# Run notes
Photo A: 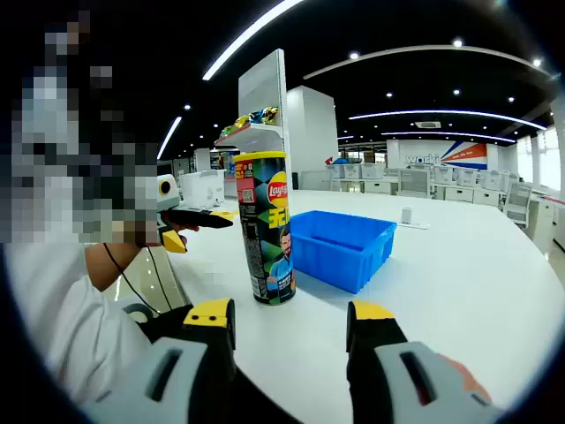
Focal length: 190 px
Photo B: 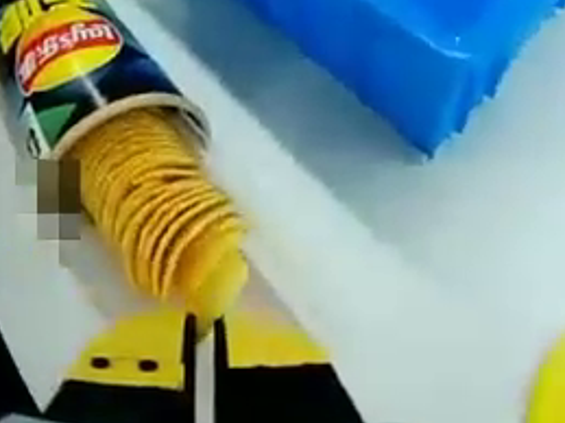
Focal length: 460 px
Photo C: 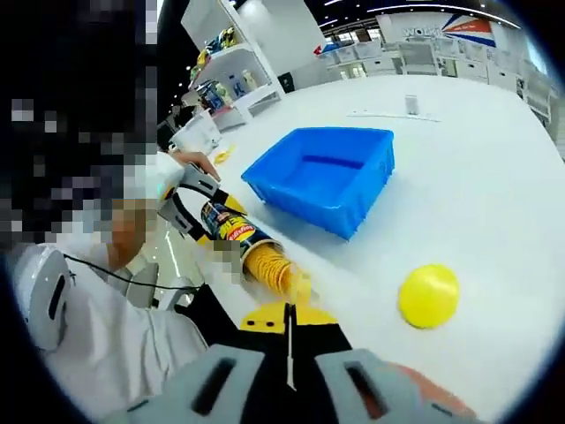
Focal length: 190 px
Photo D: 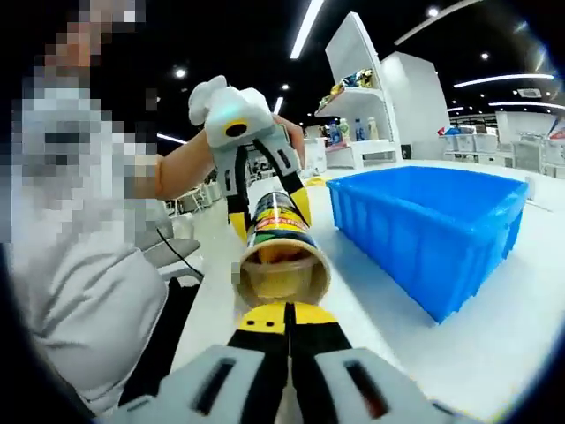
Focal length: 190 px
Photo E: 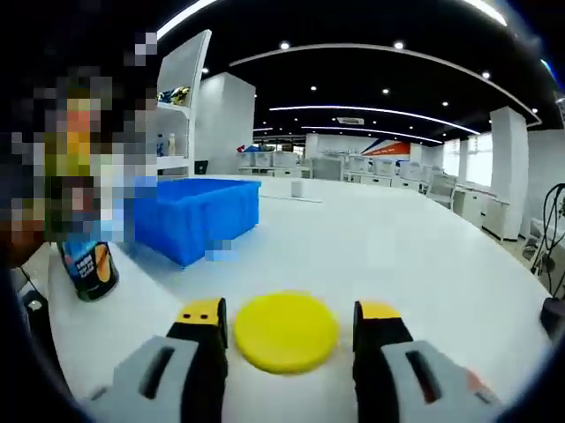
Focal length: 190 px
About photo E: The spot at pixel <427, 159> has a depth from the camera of 5120 mm.
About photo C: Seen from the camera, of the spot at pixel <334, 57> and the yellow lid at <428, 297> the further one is the spot at pixel <334, 57>.
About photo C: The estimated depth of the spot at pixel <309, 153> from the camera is 405 mm.
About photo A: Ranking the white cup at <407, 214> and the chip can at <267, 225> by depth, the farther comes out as the white cup.
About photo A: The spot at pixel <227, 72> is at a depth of 2447 mm.
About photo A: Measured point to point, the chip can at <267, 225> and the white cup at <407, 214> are 505 mm apart.
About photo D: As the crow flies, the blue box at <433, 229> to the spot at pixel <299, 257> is 89 mm.
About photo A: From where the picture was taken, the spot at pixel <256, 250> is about 228 mm away.
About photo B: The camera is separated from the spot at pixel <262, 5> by 200 mm.
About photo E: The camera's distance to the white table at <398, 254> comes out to 217 mm.
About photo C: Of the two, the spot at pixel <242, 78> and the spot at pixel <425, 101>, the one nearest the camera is the spot at pixel <425, 101>.
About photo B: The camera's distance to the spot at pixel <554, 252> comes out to 158 mm.
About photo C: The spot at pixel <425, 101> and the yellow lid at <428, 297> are 578 mm apart.
